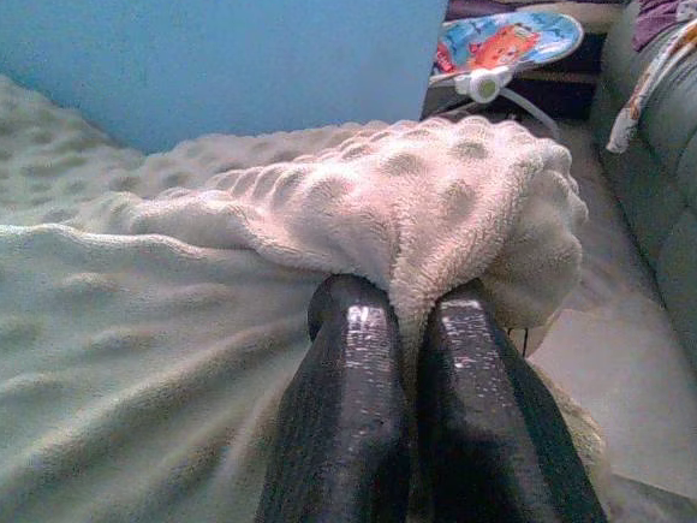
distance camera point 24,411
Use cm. 10.1 cm.
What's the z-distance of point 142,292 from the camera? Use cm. 11.9 cm.
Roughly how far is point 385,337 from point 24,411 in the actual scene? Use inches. 3.1 in.
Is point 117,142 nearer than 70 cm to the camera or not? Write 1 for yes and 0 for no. 1
